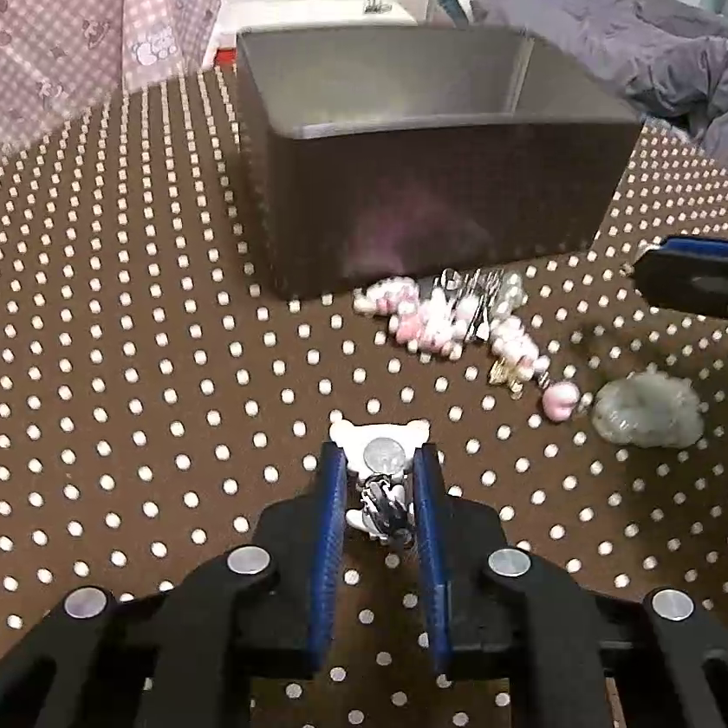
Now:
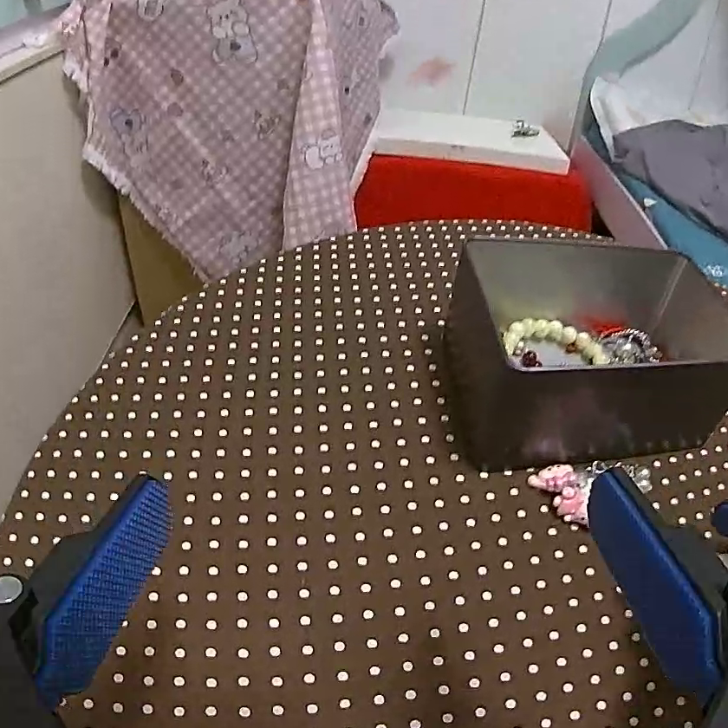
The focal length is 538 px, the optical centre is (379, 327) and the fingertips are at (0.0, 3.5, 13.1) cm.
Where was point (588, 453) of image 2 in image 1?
[434, 264]
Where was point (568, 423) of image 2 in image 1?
[399, 224]
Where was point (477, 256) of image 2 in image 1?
[253, 50]
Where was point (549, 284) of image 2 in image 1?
[365, 86]
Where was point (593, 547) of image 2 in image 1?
[455, 380]
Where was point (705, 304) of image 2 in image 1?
[567, 87]
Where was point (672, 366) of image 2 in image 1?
[520, 125]
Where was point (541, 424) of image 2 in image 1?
[360, 227]
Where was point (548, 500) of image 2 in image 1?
[382, 325]
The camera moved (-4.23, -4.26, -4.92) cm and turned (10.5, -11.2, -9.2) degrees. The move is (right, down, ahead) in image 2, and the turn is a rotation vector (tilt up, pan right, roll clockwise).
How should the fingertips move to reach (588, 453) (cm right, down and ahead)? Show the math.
Same point in image 1: (434, 264)
Lens distortion: too large to triangulate
Estimated depth ≈ 23.9 cm
Right of the camera ≈ 10.0 cm
Down from the camera ≈ 6.1 cm
Offset = (right, down, depth) − fingertips = (10.0, 6.1, 23.9) − (0.0, 3.5, 13.1) = (10.0, 2.6, 10.8) cm
Between the fingers? no
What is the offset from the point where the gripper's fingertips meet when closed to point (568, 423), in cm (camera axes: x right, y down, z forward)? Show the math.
Same point in image 1: (399, 224)
Lens distortion: too large to triangulate
Estimated depth ≈ 22.1 cm
Right of the camera ≈ 8.3 cm
Down from the camera ≈ 4.2 cm
Offset = (right, down, depth) − fingertips = (8.3, 4.2, 22.1) − (0.0, 3.5, 13.1) = (8.3, 0.7, 9.0) cm
Between the fingers? no
